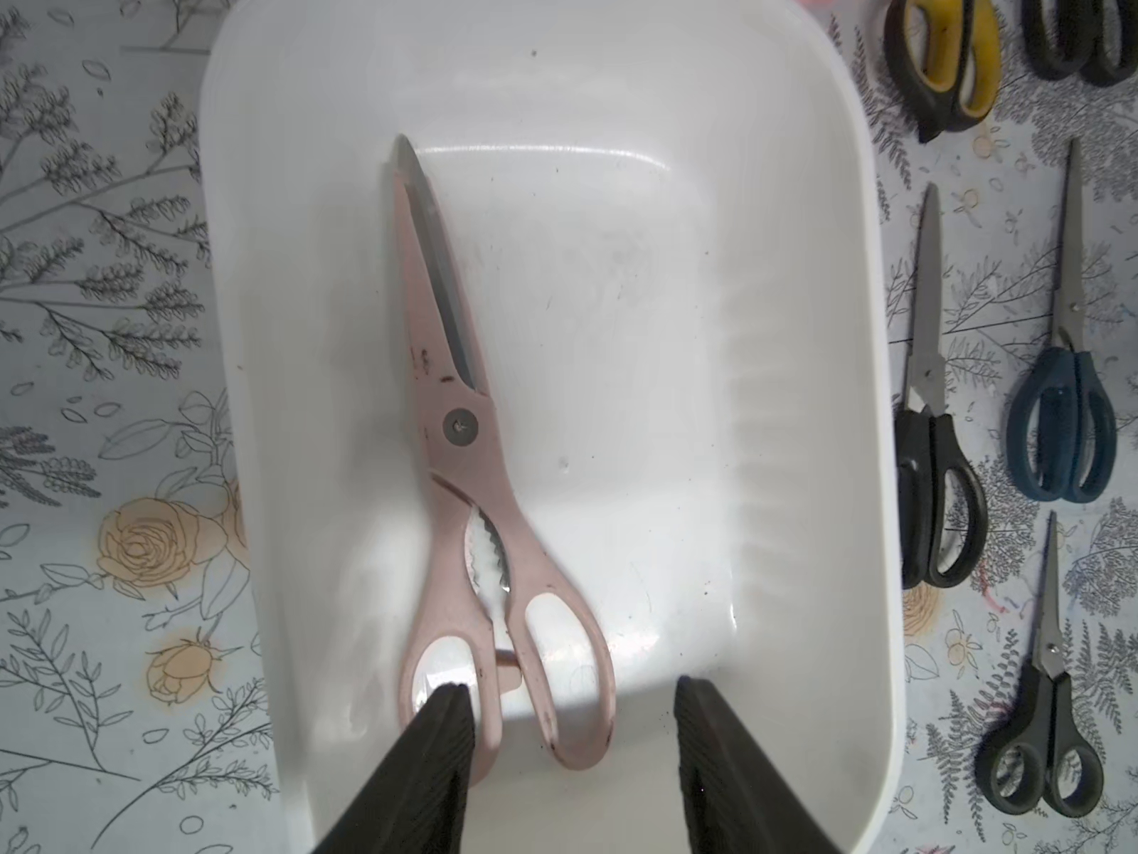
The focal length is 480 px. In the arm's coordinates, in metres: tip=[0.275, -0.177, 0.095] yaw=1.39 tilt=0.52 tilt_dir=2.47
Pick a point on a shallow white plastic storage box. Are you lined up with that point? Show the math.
Shallow white plastic storage box: at (865, 296)
Going straight down, the gripper lands at: (510, 580)
Error right in the picture ≈ 0.095 m
Error up in the picture ≈ 0.086 m
Picture right, in the arm's axes = (cos(yaw), sin(yaw)) = (cos(1.39), sin(1.39)) = (0.180, 0.984)
Picture up, in the arm's axes = (-sin(yaw), cos(yaw)) = (-0.984, 0.180)
Move = error right * picture right + error up * picture up = 0.095 * (0.180, 0.984) + 0.086 * (-0.984, 0.180) = (-0.068, 0.109) m
Target = tip + move = (0.275, -0.177) + (-0.068, 0.109) = (0.207, -0.068) m
Distance to move = sqrt((-0.068)^2 + 0.109^2) = 0.128 m
Lined up (within 0.02 m)? 0.128 >= 0.02, so no
